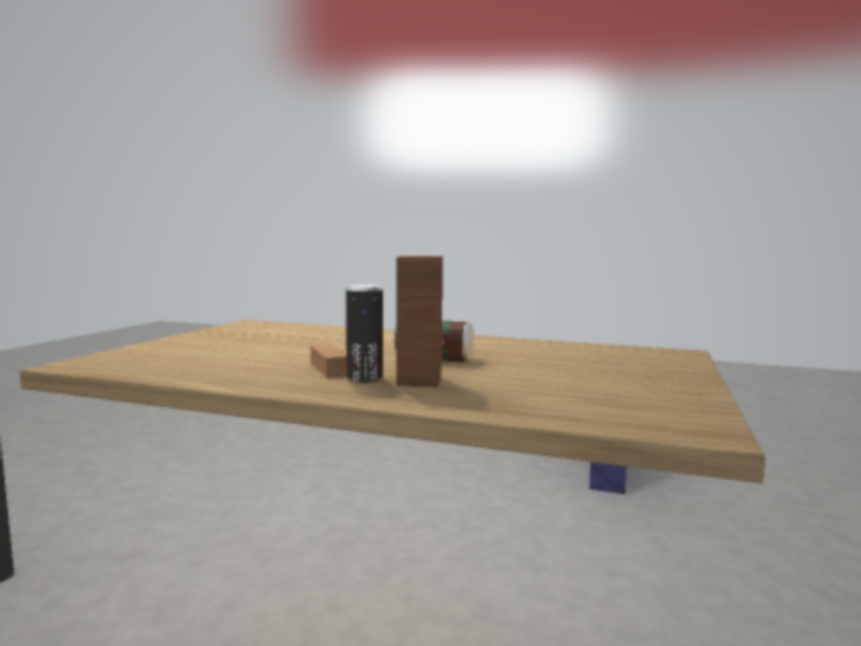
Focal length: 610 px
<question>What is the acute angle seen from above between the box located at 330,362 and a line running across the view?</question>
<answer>approx. 66 deg</answer>
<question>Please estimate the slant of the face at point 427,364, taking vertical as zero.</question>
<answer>approx. 0 deg</answer>
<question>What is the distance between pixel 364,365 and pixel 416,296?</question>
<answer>approx. 4.8 in</answer>
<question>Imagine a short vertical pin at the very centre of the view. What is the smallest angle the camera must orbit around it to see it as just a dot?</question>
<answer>approx. 81 deg</answer>
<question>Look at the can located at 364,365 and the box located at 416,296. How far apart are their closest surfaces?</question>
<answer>approx. 0.9 in</answer>
